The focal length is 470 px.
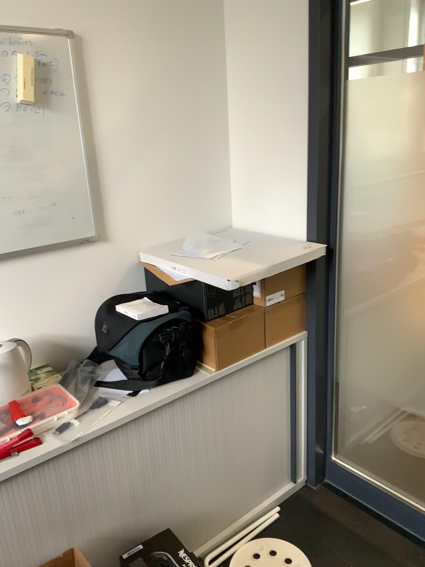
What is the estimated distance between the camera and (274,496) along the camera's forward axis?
6.84ft

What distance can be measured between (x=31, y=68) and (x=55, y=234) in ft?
1.76

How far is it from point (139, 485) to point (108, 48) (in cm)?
151

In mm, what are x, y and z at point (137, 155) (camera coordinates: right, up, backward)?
(-286, 471, -1815)

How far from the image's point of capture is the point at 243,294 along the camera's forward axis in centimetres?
179

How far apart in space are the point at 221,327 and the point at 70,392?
1.82 ft

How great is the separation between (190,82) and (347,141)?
0.67 metres

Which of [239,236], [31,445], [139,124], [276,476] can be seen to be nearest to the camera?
[31,445]

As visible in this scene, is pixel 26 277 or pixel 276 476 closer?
pixel 26 277

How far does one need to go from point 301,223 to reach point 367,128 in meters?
0.43

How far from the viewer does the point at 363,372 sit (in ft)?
8.43

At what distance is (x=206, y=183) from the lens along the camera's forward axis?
81.4 inches

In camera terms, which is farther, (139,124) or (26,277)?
(139,124)

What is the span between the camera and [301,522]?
198 cm

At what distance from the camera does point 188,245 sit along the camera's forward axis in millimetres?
1867

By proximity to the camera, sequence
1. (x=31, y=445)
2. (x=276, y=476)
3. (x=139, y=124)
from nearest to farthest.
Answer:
(x=31, y=445)
(x=139, y=124)
(x=276, y=476)

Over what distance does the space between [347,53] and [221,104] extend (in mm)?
655

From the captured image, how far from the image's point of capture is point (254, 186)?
2037mm

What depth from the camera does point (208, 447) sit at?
5.84 ft

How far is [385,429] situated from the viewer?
8.41 feet

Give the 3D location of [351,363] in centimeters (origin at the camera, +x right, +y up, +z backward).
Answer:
(75, -46, -250)

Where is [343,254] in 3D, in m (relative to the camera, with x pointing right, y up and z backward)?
(0.56, 0.10, -2.00)

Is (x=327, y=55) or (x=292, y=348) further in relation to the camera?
(x=292, y=348)
